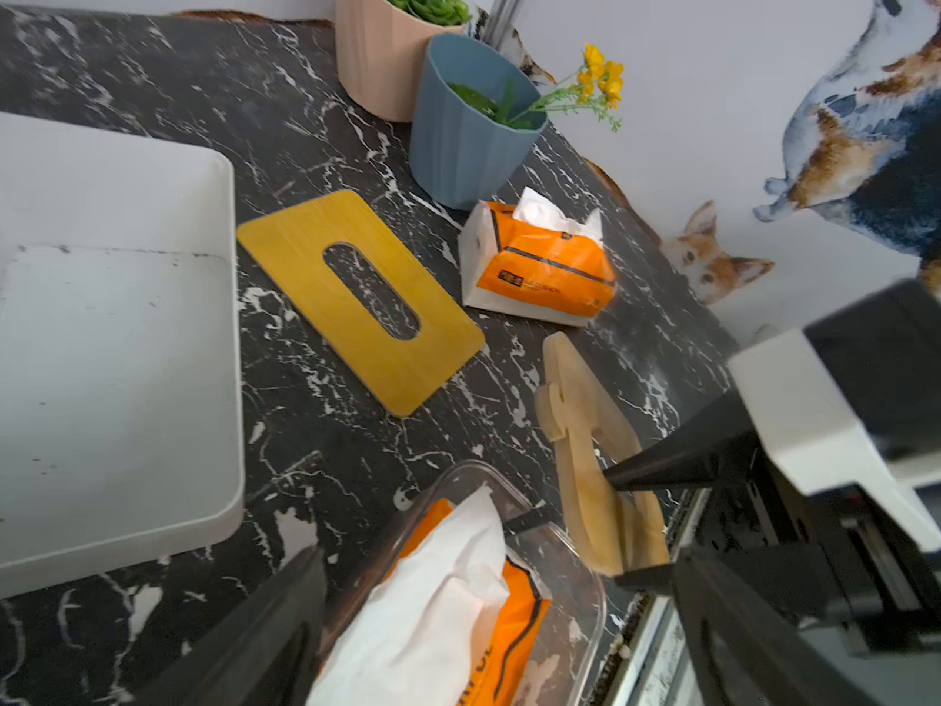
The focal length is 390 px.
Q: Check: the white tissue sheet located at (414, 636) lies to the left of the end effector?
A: yes
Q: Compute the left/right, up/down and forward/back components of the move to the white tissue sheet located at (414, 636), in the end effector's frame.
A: 4.2 cm left, then 10.4 cm down, then 4.2 cm forward
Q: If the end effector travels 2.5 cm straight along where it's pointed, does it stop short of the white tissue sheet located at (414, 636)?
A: yes
